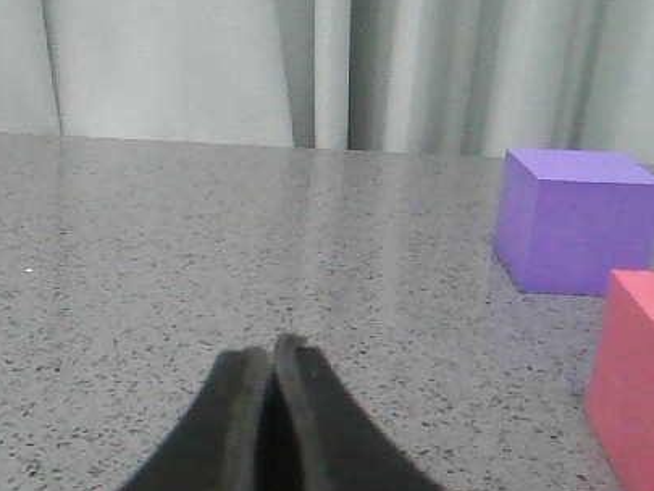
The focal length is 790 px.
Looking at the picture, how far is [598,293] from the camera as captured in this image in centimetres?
40.8

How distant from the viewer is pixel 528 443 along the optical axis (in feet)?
0.942

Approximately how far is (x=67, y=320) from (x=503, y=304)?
0.205 meters

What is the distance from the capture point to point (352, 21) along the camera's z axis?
64.9 cm

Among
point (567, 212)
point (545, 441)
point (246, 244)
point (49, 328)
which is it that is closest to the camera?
point (545, 441)

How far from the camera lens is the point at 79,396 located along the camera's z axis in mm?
292

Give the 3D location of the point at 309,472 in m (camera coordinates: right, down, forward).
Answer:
(-0.002, 0.022, 0.079)

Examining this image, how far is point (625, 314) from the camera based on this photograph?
272 millimetres

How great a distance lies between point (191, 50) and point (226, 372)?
0.562 metres

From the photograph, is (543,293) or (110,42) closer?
(543,293)

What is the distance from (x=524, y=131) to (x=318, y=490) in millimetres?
625

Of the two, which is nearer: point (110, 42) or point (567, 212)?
point (567, 212)

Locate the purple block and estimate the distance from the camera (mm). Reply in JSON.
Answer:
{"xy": [575, 218], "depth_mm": 394}

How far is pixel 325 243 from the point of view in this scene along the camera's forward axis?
0.457m

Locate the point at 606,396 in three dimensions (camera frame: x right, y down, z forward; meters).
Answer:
(0.096, 0.052, 0.287)

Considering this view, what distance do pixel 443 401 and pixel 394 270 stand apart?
125 mm

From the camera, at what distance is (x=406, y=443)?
0.923 ft

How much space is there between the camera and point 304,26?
641mm
